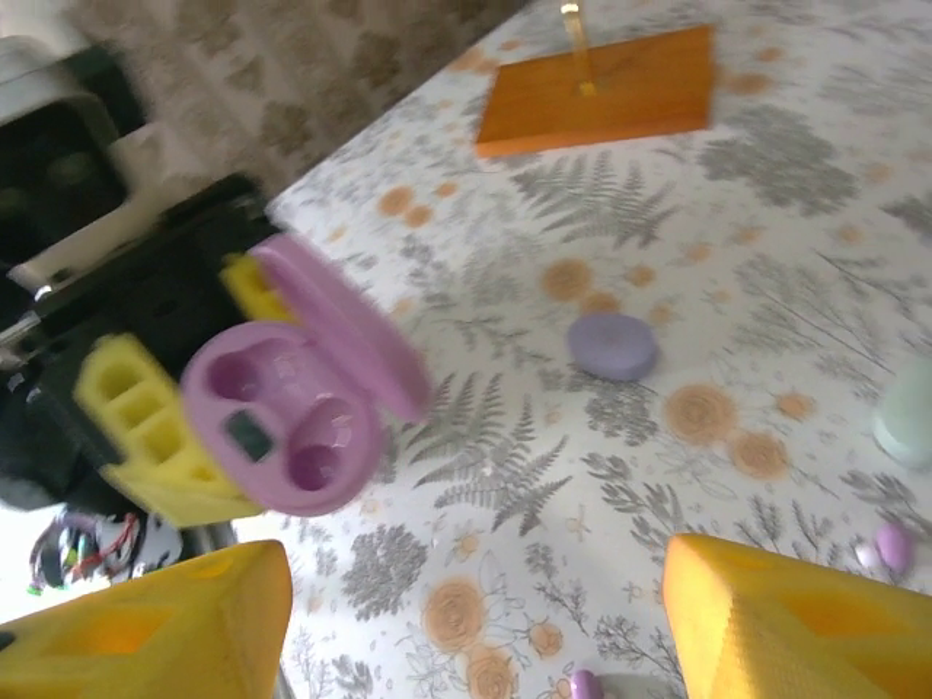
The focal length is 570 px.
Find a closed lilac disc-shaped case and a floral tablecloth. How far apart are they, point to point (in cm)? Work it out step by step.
Closed lilac disc-shaped case: pixel (612, 347), depth: about 37.1 cm
Floral tablecloth: pixel (481, 481), depth: about 38.3 cm
Gap in the image plane: about 12.4 cm
Depth gap = 38.3 - 37.1 = 1.2 cm
Straight-line distance = sqrt(gap in the image plane^2 + depth gap^2) = sqrt(12.4^2 + 1.2^2) = 12.5 cm
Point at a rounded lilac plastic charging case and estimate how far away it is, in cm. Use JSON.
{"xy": [291, 415], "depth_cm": 15.0}
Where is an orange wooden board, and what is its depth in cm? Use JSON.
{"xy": [605, 88], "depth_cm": 52.2}
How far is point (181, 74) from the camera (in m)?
0.602
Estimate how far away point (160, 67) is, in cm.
58.9
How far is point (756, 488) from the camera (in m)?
0.321
